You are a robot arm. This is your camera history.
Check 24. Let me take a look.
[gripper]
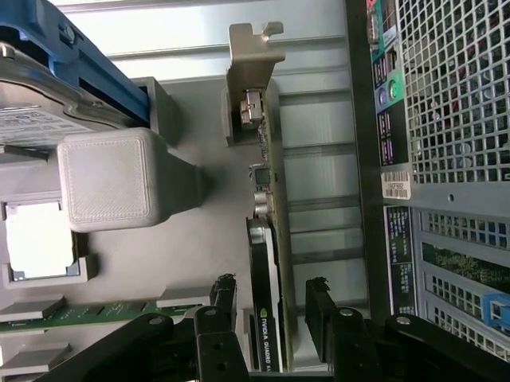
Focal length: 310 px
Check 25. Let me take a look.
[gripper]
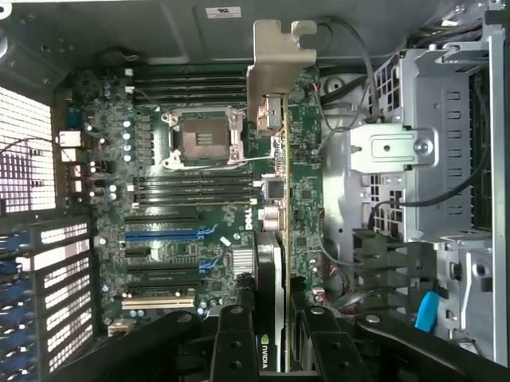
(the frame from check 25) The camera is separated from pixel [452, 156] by 0.311 m.
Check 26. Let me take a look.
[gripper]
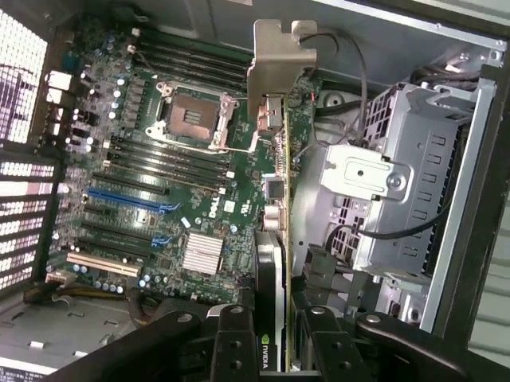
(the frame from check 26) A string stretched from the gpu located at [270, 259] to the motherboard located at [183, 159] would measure 0.269 m.
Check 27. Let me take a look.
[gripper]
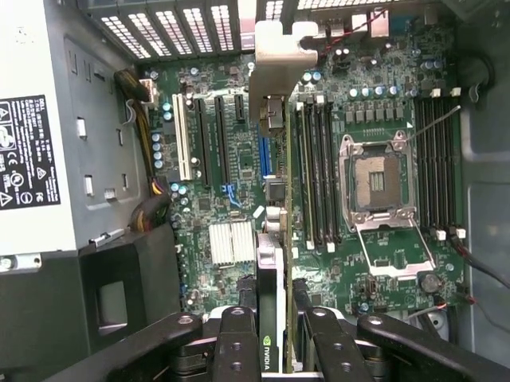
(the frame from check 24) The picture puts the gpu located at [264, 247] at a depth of 0.154 m.
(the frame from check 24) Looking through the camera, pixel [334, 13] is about 0.230 m away.
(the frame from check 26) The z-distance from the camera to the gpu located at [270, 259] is 0.138 m.
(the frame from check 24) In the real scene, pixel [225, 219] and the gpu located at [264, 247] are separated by 0.081 m, point to point.
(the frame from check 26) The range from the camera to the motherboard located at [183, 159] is 0.380 m.
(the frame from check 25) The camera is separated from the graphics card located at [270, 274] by 0.135 m.
